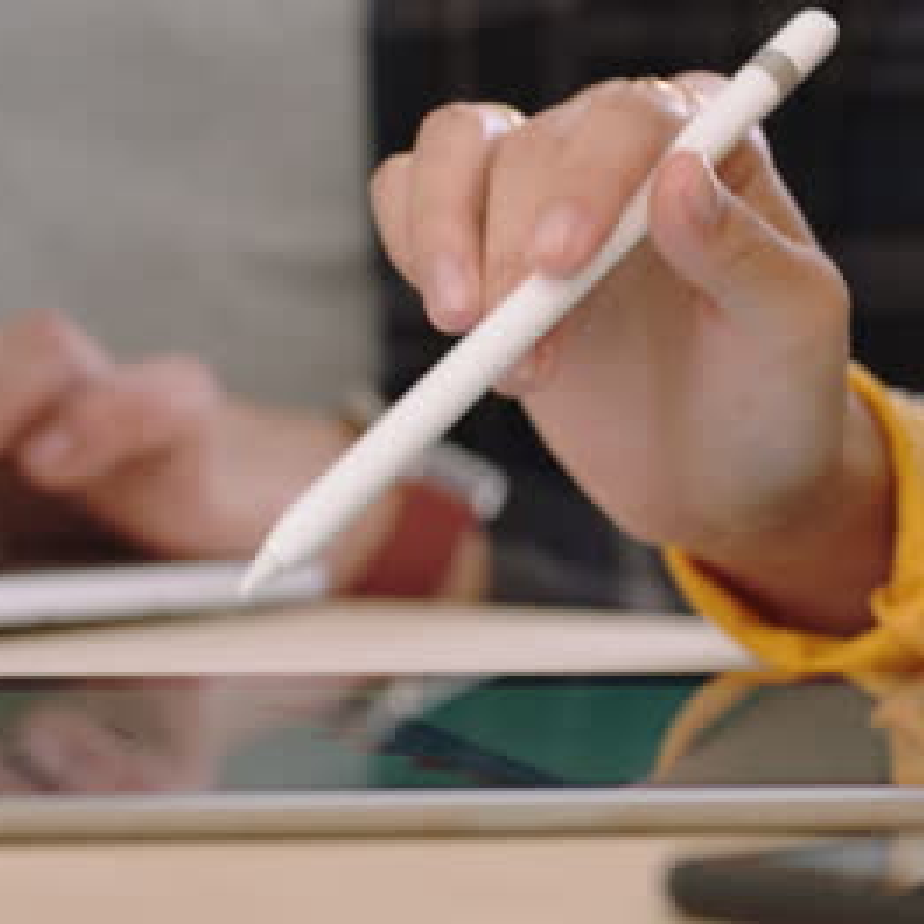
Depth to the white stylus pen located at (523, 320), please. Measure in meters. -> The camera is 0.58 meters from the white stylus pen located at (523, 320).
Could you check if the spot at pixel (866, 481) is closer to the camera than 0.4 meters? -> No.
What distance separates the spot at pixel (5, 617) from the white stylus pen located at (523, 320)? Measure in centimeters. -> They're about 27 centimeters apart.
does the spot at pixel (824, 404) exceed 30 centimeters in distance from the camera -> Yes.
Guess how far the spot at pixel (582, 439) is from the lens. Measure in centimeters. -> I'd estimate 71 centimeters.
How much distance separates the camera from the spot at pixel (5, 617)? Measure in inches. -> Its depth is about 31 inches.
